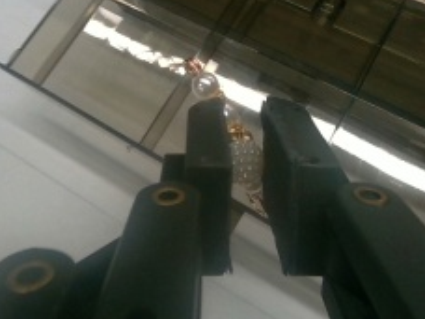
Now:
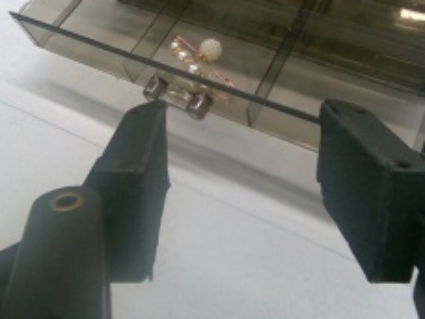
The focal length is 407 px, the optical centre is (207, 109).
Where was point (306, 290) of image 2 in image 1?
out of view
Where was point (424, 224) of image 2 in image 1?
on the gripper
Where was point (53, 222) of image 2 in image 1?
on the gripper
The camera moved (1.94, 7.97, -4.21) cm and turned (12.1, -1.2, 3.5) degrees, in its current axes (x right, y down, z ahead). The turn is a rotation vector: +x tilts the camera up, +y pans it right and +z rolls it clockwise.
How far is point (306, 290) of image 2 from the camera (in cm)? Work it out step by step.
Match in image 1: out of view, so can't triangulate
Estimated depth ≈ 18.2 cm
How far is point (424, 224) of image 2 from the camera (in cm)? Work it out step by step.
Match in image 1: it moves with the camera, so can't triangulate
Estimated depth ≈ 7.1 cm
